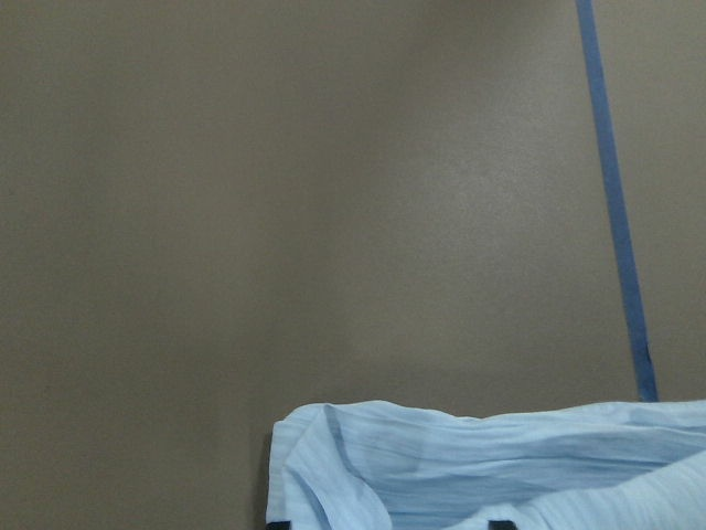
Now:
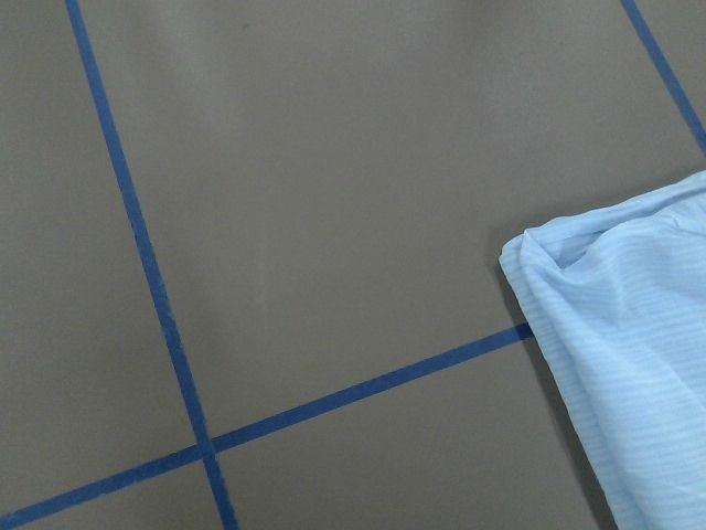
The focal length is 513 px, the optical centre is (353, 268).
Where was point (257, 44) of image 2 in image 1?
out of view
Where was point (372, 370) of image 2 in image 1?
out of view
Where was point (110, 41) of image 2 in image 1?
out of view
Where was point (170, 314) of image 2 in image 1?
out of view
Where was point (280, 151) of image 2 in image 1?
[36, 140]
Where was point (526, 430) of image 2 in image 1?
out of view
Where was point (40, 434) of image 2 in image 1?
out of view
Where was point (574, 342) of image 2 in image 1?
out of view
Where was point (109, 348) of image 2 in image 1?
out of view
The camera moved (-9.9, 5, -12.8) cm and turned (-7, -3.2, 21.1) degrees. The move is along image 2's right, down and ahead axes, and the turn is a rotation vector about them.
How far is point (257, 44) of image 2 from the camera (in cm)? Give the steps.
In image 1: out of view, so can't triangulate
Depth by eye ≈ 38.6 cm
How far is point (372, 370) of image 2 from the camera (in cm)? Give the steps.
In image 1: out of view, so can't triangulate
Depth by eye ≈ 33.9 cm
